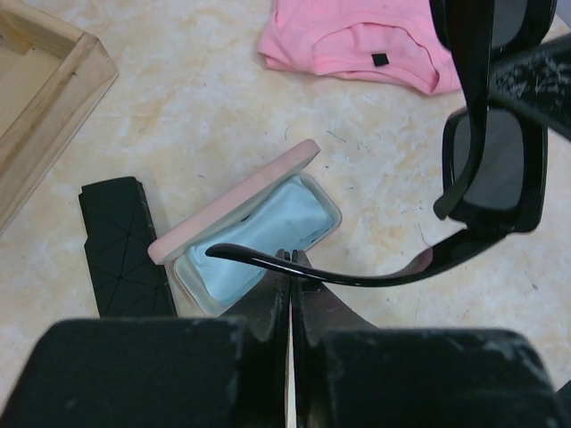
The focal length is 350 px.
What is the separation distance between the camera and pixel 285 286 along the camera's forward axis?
0.105 m

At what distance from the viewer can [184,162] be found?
0.362m

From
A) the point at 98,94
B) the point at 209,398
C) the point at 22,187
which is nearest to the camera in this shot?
the point at 209,398

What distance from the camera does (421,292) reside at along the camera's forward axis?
1.135ft

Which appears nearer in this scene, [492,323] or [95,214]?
[95,214]

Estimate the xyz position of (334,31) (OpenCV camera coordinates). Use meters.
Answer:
(0.052, -0.216, 0.408)

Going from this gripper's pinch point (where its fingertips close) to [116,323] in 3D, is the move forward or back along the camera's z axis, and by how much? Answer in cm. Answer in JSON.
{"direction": "back", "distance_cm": 11.4}

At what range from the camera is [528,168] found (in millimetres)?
151

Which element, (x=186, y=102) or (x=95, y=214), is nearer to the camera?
(x=95, y=214)

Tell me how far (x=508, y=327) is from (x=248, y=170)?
0.306 metres

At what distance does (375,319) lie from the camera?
33.5 centimetres

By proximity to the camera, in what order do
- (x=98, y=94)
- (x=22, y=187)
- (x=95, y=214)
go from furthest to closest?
(x=98, y=94) > (x=22, y=187) > (x=95, y=214)

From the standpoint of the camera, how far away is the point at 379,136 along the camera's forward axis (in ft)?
1.282

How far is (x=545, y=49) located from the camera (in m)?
0.123

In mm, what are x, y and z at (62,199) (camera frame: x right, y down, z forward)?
(-225, -15, 340)

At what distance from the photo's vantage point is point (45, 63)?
372mm

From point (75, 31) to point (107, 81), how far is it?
5.2cm

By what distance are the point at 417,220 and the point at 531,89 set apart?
246 millimetres

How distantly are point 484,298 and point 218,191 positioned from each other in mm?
292

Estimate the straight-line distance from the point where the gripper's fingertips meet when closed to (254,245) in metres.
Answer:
0.193

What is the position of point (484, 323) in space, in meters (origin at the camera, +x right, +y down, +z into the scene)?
(0.194, 0.108, 0.343)

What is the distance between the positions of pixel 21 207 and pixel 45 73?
148mm

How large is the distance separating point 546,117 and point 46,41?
43.5 cm

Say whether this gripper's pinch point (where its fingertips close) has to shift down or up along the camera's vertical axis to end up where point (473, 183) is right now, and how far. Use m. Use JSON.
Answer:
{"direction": "up", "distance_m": 0.035}

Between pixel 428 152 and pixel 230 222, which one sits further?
pixel 428 152

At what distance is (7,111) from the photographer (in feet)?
1.159

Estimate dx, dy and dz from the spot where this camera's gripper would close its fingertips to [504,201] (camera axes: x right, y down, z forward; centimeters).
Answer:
(10.2, -2.5, 1.7)
